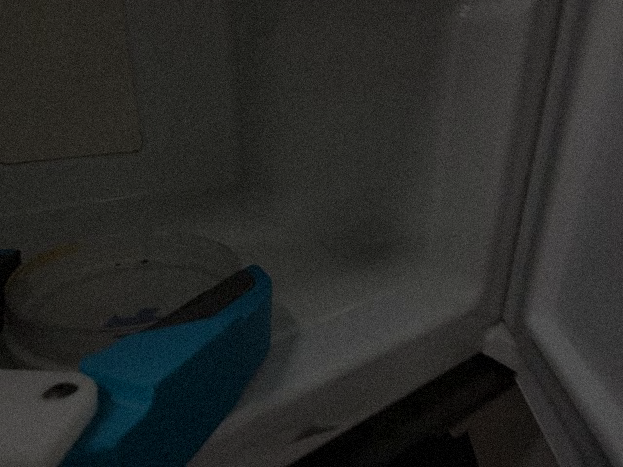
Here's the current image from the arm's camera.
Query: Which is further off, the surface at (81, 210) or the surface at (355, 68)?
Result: The surface at (81, 210).
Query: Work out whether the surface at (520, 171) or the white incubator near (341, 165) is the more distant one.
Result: The white incubator near (341, 165).
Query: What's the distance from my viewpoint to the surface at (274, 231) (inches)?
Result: Approximately 12.3 inches.
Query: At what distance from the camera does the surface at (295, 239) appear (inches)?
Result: Approximately 11.7 inches.
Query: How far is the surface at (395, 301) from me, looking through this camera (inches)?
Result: Approximately 8.7 inches.
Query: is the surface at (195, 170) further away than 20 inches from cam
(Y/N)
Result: N.
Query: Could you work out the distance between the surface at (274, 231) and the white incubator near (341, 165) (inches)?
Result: Approximately 2.7 inches.
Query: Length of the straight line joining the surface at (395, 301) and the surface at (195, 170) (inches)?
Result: Approximately 9.4 inches.
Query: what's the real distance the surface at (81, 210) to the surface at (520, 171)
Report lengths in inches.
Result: Approximately 12.2 inches.
